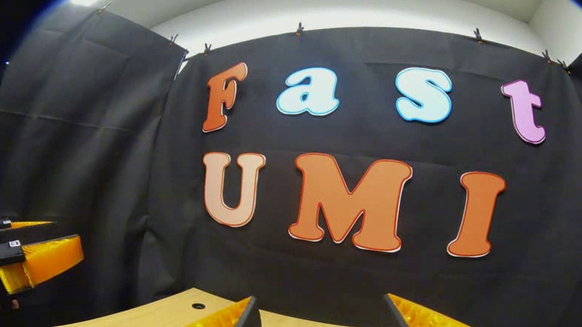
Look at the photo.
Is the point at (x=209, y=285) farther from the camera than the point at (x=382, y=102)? Yes
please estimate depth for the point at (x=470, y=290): 50.1 centimetres
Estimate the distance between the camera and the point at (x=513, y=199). 49.7 centimetres
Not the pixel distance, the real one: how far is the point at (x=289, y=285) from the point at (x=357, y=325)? 30.5 centimetres
